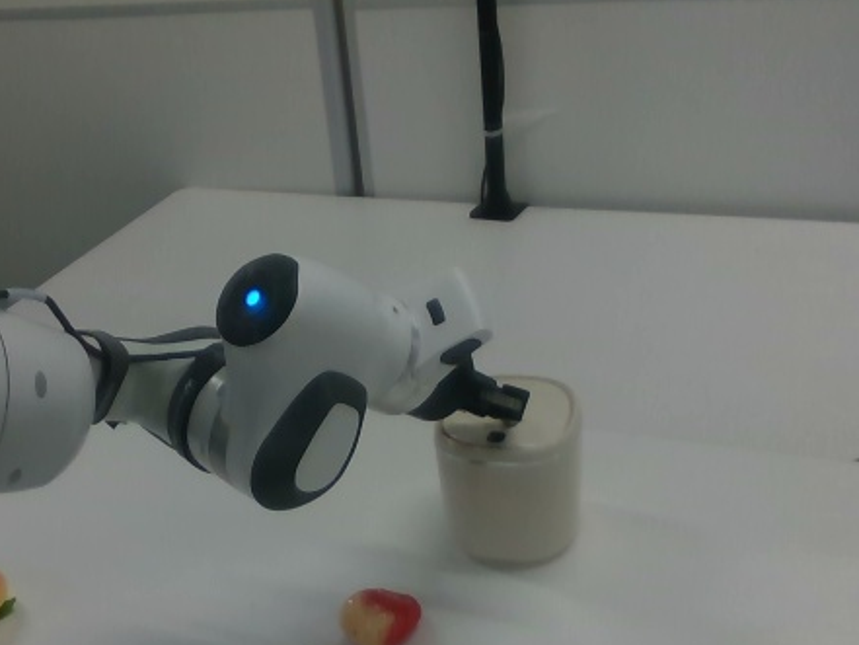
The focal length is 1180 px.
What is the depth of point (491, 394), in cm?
97.1
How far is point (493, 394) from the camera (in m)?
0.971
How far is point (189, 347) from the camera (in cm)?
88.6
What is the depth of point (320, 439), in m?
0.821
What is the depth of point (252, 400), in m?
0.811
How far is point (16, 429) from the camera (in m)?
0.645
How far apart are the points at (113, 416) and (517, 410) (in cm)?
33.1
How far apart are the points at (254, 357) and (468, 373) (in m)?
0.220
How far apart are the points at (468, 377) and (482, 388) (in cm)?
2.3
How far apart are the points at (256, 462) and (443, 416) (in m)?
0.202
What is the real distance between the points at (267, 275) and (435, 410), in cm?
21.1
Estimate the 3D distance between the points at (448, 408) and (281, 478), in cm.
18.8
